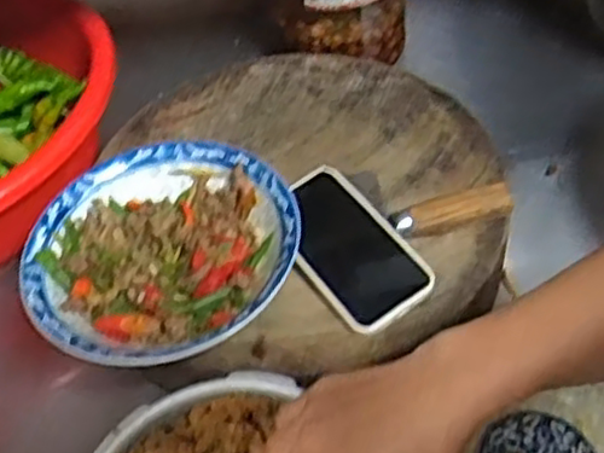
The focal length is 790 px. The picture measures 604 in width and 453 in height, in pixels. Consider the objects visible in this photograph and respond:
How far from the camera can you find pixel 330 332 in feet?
2.064

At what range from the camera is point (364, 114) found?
0.809 m

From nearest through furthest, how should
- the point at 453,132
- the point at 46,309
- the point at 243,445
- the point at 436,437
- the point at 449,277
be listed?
1. the point at 436,437
2. the point at 243,445
3. the point at 46,309
4. the point at 449,277
5. the point at 453,132

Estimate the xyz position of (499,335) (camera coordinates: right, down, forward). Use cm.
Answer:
(10.7, 5.8, 43.3)

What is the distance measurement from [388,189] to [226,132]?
18.4cm

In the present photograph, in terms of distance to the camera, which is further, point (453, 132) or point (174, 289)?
point (453, 132)

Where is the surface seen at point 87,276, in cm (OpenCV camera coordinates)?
(-16.6, 3.7, 63.1)

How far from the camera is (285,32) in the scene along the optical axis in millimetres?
898

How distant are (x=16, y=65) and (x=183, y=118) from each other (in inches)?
8.59

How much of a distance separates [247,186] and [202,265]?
0.270 ft

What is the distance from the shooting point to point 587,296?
41.9cm

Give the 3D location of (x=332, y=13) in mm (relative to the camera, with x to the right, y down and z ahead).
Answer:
(35, -239, 867)

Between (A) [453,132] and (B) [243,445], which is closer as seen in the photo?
(B) [243,445]

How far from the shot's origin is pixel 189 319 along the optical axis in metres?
0.612

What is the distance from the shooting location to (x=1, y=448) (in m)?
0.682

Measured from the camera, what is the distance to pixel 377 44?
90.8 centimetres

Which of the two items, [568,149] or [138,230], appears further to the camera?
[568,149]

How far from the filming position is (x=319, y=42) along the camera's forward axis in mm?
897

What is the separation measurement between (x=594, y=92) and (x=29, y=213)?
2.161ft

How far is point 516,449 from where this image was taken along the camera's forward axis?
631 millimetres

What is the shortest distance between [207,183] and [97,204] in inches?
3.68

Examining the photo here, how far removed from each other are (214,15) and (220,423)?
2.262ft

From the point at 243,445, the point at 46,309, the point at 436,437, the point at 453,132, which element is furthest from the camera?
the point at 453,132
